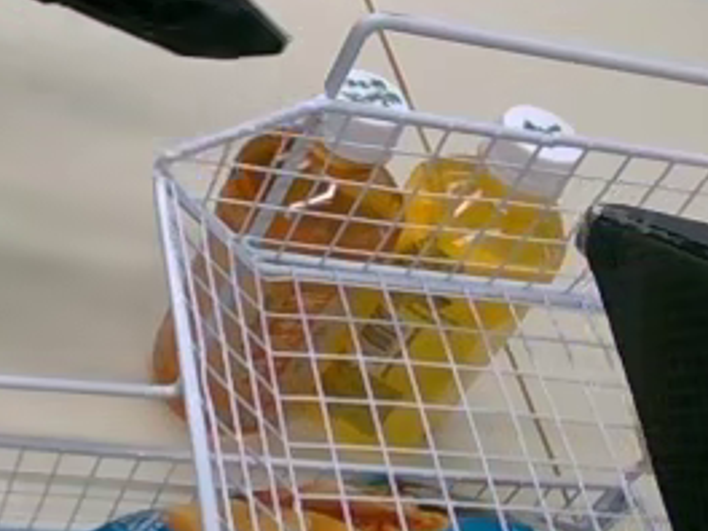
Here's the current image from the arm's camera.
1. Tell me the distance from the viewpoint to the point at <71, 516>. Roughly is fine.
372 mm
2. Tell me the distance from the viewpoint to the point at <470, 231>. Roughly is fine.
368 mm
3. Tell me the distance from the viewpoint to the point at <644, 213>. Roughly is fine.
107 mm
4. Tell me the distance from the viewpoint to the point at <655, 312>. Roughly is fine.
100 mm
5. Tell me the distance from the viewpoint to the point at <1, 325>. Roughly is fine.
412 mm
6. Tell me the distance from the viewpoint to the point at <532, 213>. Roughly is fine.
381 mm
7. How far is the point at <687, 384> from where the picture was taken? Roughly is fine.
96 mm
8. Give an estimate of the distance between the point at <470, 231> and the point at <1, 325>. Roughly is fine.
189 mm
